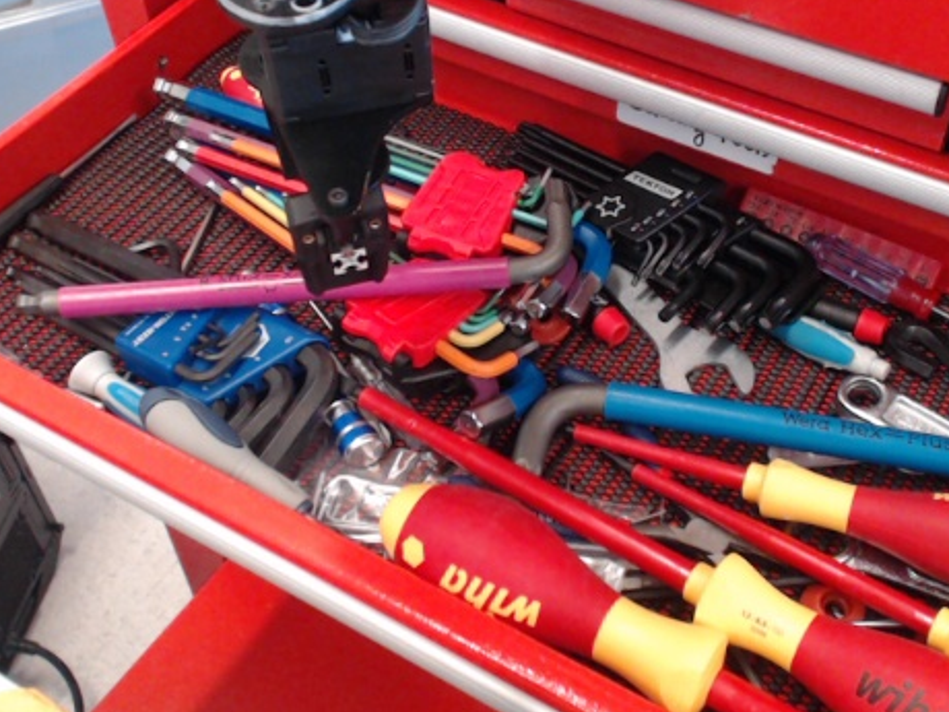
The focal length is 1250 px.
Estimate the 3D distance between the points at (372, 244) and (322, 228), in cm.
1.9
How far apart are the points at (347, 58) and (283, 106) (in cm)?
2.4
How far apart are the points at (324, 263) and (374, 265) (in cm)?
2.6
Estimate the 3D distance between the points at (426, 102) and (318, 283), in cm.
6.5
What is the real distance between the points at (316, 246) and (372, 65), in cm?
5.6
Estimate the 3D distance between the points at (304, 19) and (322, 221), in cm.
6.2
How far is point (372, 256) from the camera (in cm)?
39.3
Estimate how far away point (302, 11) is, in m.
0.32
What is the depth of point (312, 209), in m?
0.36
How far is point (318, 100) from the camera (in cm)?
35.5
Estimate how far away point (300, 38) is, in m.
0.33
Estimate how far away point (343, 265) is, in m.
0.36
